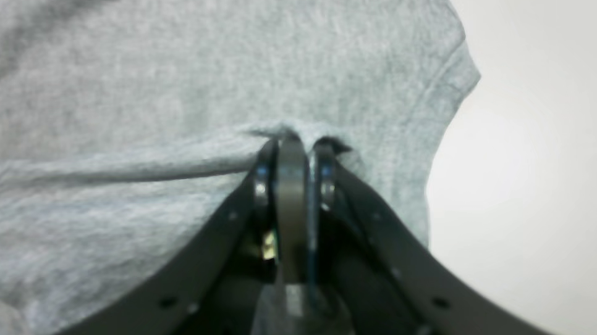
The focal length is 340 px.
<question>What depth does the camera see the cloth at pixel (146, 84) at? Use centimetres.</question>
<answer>About 19.4 centimetres.</answer>
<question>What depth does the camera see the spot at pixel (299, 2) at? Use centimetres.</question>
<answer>About 18.9 centimetres.</answer>
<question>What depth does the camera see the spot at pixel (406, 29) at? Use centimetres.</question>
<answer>About 17.6 centimetres.</answer>
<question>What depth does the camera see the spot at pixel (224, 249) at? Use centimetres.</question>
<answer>About 7.4 centimetres.</answer>
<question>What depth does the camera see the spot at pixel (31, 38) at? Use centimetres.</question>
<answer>About 20.4 centimetres.</answer>
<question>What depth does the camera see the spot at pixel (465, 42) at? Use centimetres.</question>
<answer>About 17.6 centimetres.</answer>
